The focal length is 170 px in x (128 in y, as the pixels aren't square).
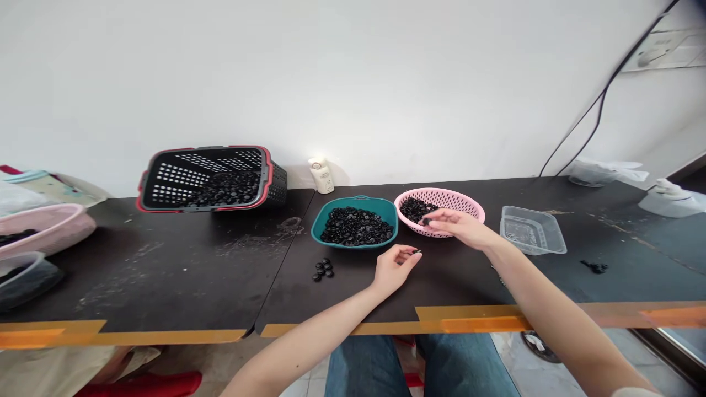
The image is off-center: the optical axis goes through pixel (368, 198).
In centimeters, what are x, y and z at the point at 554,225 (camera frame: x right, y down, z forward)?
(48.0, 9.2, 45.0)

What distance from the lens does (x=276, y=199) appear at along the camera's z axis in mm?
570

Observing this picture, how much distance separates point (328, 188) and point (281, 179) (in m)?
0.171

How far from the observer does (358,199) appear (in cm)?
54.3

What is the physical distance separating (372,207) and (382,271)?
0.867 ft

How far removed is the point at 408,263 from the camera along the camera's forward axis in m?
0.345

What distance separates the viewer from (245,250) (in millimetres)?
485

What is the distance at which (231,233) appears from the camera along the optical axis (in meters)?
0.547

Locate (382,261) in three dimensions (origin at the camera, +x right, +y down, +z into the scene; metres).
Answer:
(0.028, 0.168, 0.354)

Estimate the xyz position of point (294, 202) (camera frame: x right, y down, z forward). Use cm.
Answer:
(-28.0, 2.1, 65.8)

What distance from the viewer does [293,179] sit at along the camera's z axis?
2.393 feet

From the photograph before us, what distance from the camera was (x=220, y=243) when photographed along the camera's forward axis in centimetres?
51.8

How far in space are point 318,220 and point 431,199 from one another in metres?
0.380

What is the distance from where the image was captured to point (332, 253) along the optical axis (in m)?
0.465

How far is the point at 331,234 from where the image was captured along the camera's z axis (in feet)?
1.548
